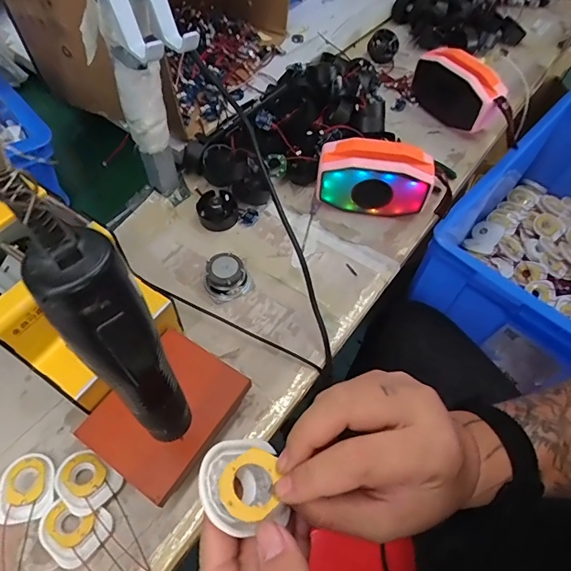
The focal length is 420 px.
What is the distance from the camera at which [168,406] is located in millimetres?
280

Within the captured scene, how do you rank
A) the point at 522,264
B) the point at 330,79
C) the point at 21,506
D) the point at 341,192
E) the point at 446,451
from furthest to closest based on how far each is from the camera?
1. the point at 522,264
2. the point at 330,79
3. the point at 341,192
4. the point at 21,506
5. the point at 446,451

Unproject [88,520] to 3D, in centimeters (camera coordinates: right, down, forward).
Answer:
(-17.4, 20.7, 37.3)

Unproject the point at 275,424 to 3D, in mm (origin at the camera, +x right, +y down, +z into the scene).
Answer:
(-10, 140, 425)

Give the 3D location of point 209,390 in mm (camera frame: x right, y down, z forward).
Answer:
(-74, 102, 414)

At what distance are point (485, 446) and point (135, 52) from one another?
416 mm

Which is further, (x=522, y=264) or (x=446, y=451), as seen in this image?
(x=522, y=264)

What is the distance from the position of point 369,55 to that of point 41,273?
0.774m

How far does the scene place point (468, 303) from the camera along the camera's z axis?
0.611 meters

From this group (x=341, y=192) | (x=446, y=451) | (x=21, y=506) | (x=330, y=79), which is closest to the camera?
(x=446, y=451)

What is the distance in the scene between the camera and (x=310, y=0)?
854 mm

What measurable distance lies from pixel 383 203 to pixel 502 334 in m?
0.274

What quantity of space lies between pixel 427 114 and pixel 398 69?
0.430 feet

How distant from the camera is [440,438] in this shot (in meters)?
0.214

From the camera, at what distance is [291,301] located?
0.508 m

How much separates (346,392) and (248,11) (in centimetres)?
77.8

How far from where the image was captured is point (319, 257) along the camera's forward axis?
1.773 ft

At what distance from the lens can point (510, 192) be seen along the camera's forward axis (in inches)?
35.20

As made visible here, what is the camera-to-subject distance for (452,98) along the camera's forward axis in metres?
0.652

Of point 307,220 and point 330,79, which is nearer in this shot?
point 307,220

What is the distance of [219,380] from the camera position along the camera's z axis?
415 mm

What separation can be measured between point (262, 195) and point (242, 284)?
13.7cm

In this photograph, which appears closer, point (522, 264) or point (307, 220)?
point (307, 220)
